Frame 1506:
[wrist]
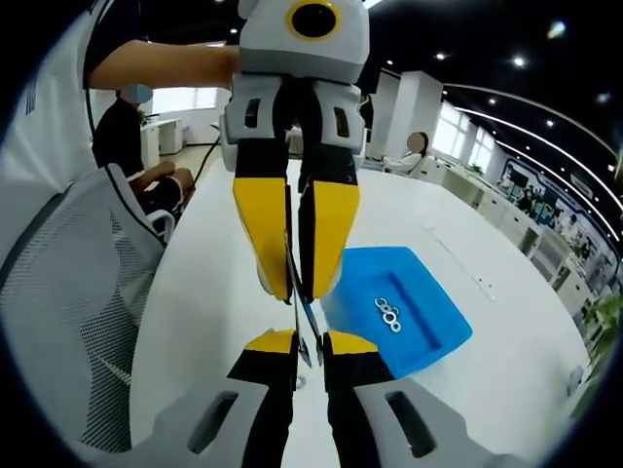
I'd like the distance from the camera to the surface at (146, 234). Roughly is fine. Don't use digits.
Twenty-four centimetres.
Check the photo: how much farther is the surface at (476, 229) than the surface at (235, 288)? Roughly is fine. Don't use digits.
Thirty-five centimetres.
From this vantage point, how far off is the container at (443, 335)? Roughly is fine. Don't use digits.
Twenty centimetres.
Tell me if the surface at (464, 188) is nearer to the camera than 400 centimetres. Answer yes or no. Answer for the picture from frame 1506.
Yes.
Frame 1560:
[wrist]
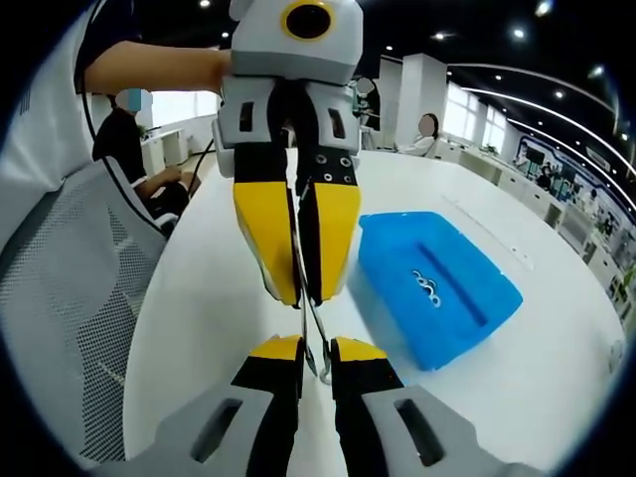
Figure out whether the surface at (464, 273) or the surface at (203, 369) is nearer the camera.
The surface at (203, 369).
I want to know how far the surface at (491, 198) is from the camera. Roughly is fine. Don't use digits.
Fifty-two centimetres.
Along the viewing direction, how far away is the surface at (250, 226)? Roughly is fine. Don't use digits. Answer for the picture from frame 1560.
Seven centimetres.
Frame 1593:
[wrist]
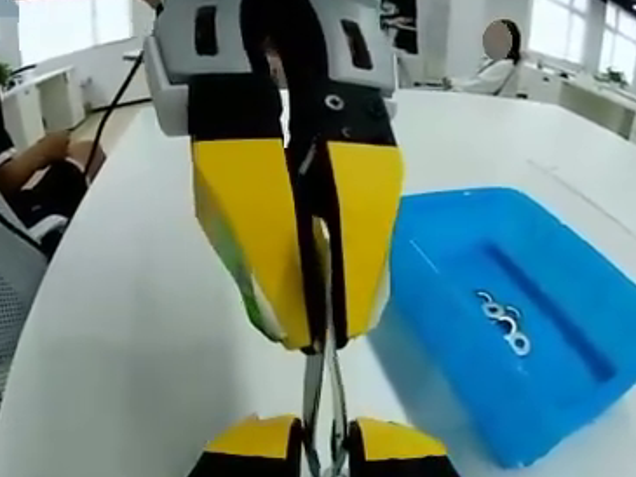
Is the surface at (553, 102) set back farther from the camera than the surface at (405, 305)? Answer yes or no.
Yes.
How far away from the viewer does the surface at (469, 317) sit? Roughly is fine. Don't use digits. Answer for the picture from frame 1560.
Seventeen centimetres.
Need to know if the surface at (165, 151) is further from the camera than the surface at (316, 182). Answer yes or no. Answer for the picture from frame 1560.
Yes.
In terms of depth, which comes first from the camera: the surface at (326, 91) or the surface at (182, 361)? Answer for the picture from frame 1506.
The surface at (326, 91).
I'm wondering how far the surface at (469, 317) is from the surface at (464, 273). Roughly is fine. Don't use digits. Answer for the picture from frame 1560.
Five centimetres.
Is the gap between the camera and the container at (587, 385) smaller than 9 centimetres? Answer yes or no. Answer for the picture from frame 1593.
No.
